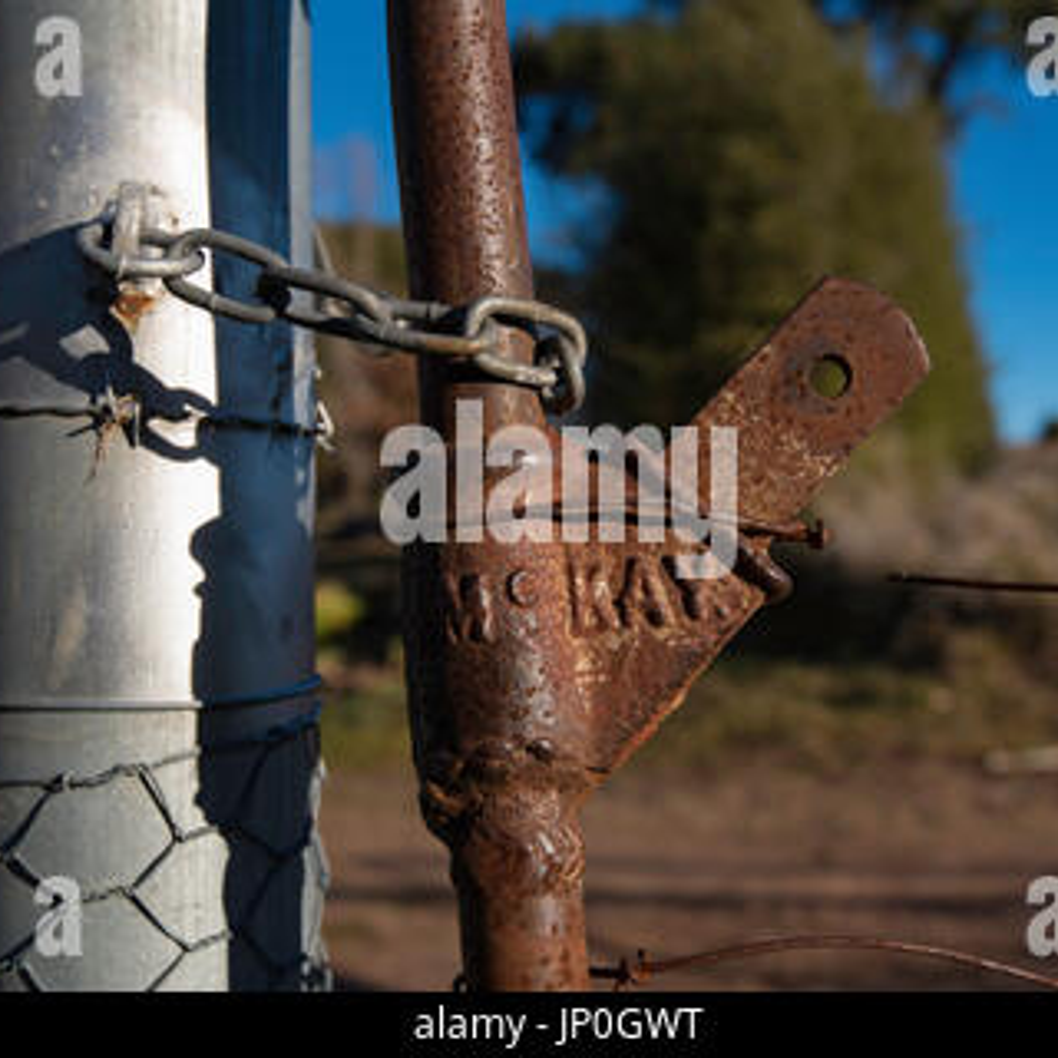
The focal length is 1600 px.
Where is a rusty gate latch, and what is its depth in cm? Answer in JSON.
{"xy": [613, 639], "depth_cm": 39.8}
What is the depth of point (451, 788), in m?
0.377
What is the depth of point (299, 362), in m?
0.435
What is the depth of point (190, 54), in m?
0.409
